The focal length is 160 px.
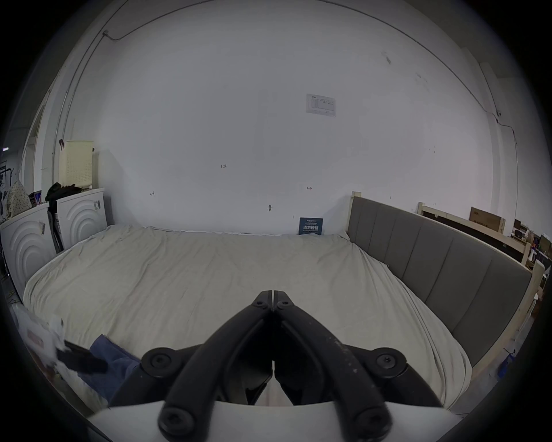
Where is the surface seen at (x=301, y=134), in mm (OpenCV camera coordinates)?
(175, -601, 1026)

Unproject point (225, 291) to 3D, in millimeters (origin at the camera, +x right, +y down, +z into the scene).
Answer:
(-175, 241, 514)

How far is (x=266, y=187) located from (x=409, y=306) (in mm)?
1039

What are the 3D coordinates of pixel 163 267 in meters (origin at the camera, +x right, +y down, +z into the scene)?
(-0.491, 0.200, 0.584)

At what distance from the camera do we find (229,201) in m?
1.126

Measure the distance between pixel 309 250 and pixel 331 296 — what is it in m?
0.382

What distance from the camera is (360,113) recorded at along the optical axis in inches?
38.61

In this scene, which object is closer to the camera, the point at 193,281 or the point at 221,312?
the point at 221,312

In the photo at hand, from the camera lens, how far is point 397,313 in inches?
14.75

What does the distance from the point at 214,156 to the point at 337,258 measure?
1.014 metres

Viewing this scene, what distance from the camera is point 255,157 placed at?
105.5 cm

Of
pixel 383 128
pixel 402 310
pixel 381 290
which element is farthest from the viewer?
pixel 383 128

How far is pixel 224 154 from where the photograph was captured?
1.037 meters

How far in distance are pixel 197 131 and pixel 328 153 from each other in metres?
0.958

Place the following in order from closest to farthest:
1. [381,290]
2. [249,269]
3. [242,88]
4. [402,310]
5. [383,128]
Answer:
1. [402,310]
2. [381,290]
3. [249,269]
4. [242,88]
5. [383,128]

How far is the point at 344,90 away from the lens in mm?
927

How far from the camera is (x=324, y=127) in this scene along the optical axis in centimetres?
101.4

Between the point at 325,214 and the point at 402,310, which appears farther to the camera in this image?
the point at 325,214

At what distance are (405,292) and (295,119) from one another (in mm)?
1168

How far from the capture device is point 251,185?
110.6 centimetres

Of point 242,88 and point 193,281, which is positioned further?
point 242,88

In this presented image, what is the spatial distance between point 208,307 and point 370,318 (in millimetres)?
501

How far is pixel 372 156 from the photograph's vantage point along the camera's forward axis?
1075 mm
